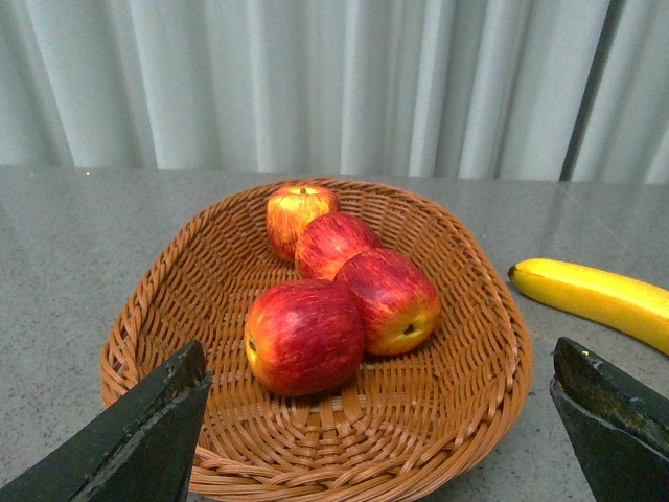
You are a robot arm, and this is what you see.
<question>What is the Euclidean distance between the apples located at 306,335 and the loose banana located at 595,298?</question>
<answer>About 24.7cm.</answer>
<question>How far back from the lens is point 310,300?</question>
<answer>About 24.1cm.</answer>
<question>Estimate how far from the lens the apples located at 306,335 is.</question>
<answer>About 22.9cm.</answer>
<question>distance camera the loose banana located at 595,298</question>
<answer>About 33.2cm.</answer>
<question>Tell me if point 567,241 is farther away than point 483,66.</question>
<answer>Nope.</answer>
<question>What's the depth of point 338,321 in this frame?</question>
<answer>About 23.8cm.</answer>
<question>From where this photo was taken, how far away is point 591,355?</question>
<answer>About 9.1cm.</answer>
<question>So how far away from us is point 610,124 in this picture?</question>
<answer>About 60.9cm.</answer>
